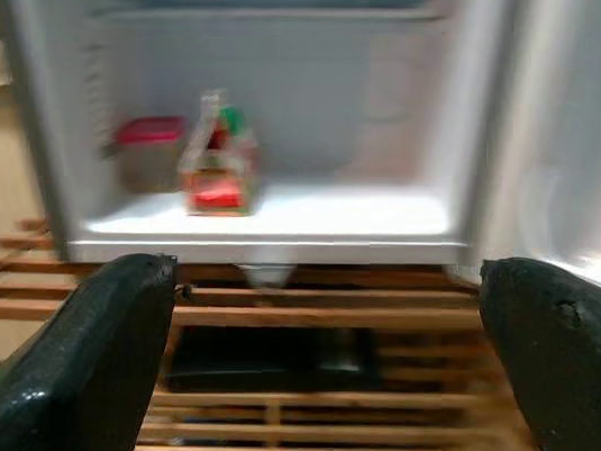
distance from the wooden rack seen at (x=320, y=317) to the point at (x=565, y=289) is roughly 0.33 m
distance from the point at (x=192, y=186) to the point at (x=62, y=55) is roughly 0.16 m
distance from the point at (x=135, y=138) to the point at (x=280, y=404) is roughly 0.34 m
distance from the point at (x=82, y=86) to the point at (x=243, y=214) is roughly 0.19 m
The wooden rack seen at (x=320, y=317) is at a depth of 0.39 m.
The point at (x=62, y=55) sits 0.39 m from the camera.
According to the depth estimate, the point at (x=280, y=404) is 0.53 m from the camera.
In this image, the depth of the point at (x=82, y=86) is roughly 0.42 m.
